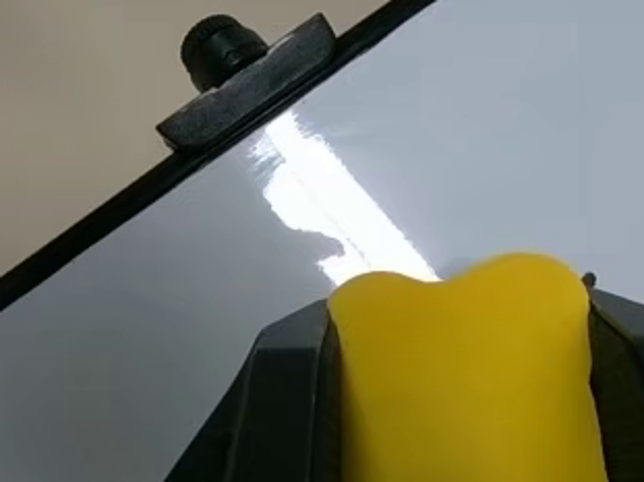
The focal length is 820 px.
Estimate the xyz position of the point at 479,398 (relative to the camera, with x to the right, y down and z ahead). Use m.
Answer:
(0.017, 0.017, 0.088)

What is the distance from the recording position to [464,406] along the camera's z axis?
0.09 m

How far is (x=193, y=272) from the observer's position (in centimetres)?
12.3

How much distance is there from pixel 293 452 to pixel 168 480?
0.43 inches

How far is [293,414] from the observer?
74 millimetres

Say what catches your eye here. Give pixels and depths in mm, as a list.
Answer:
- small side knob (216,46): 132 mm

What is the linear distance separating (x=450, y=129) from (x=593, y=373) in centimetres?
4.9

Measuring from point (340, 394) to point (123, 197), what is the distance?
2.22 inches

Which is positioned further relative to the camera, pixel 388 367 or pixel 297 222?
pixel 297 222

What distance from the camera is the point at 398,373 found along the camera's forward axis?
90 mm

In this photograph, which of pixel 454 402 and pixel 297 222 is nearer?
pixel 454 402

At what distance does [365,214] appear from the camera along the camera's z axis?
0.12m

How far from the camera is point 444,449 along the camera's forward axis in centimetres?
8.5

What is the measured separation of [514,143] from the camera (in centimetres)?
12.3

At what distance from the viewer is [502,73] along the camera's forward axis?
0.13 meters

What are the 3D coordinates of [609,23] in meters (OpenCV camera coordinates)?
(0.046, -0.035, 0.129)
